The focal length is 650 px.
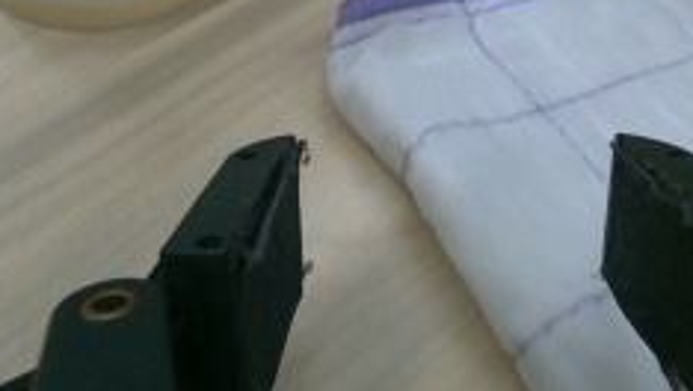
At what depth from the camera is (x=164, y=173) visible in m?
0.147

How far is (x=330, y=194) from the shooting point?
5.78 inches

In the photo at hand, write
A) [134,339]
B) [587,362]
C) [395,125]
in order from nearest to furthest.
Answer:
[134,339]
[587,362]
[395,125]

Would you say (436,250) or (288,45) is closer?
(436,250)

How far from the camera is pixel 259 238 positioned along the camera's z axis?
78mm

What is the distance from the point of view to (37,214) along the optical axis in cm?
14.0

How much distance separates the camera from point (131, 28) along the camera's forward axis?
16.6 cm

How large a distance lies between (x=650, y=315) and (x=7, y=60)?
0.150 meters

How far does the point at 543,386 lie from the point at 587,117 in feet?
0.219

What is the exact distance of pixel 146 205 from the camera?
5.62 inches

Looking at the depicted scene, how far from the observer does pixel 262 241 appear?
0.078 meters

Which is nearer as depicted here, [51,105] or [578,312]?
[578,312]

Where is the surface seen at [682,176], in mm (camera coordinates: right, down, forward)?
(44, -2, 81)

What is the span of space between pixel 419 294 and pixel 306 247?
26 millimetres

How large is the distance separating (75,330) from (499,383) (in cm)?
8.9

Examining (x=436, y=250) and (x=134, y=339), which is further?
(x=436, y=250)

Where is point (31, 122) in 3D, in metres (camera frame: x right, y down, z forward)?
(-0.071, -0.017, 0.151)

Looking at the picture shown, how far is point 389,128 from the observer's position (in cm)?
14.8

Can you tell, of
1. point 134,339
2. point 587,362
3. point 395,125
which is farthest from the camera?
point 395,125

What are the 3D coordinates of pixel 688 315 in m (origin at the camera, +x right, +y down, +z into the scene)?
(0.041, 0.014, 0.075)

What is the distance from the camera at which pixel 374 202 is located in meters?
0.147

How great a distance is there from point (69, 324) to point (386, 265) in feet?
0.267

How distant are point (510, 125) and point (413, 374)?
0.062 meters
